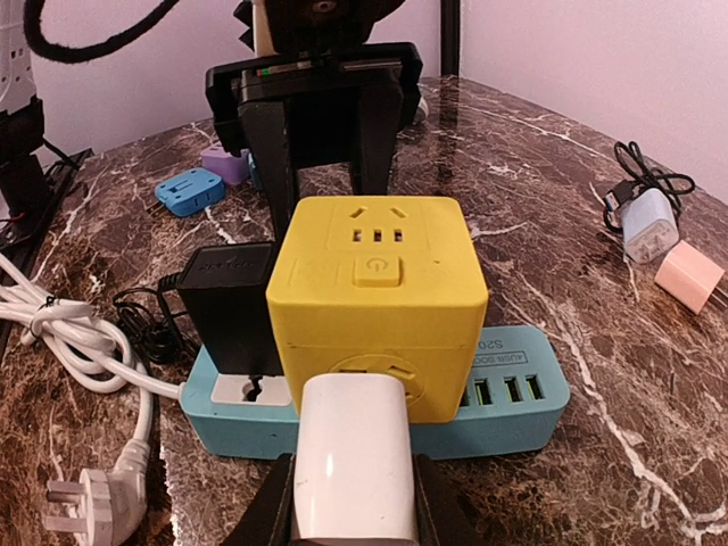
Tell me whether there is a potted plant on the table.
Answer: No, there is no potted plant on the table.
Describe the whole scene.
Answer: A yellow cube socket, a black adapter and a white object are at a light blue power strip on a brown marbled table, with a white cable and plug to the left. Smaller blue, purple, white and pink adapters are scattered around, some beside black cables. Black robotic hardware stands behind the strip, in front of pale walls.
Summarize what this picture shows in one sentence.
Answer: A robot's wrist camera looks over a dark marbled tabletop holding a power strip, a yellow cube socket and various plugs and adapters.
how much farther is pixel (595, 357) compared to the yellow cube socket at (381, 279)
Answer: Roughly 0.084 meters.
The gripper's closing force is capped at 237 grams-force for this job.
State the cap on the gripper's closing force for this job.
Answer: 237 grams-force
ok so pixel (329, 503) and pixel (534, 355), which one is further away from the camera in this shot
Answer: Pixel (534, 355).
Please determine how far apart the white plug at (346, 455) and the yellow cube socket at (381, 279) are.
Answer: Roughly 0.044 meters.
